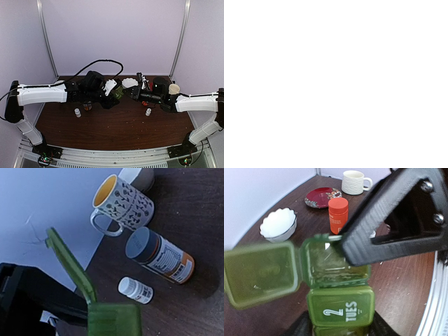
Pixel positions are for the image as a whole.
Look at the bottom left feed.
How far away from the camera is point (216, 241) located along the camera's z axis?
0.372 meters

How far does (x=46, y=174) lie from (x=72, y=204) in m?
0.120

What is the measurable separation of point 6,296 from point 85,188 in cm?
62.7

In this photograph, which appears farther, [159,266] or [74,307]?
[159,266]

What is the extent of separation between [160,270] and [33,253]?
46.1cm

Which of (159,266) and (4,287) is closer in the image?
(4,287)

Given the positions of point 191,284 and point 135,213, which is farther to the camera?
point 135,213

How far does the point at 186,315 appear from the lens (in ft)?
1.174

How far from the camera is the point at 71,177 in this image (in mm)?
714

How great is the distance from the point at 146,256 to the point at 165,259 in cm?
3.1

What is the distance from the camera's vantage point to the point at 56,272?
2.436 ft

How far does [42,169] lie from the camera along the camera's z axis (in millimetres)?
674

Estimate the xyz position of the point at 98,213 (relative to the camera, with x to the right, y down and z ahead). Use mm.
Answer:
(-30, -86, 553)

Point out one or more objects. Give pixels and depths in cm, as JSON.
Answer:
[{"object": "pale cup", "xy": [138, 172], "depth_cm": 60.0}]

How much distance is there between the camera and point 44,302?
0.522ft

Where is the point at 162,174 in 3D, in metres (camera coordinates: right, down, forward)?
(0.131, -0.199, 0.609)

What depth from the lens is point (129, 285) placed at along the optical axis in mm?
420

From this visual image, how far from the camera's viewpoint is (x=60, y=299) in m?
0.154
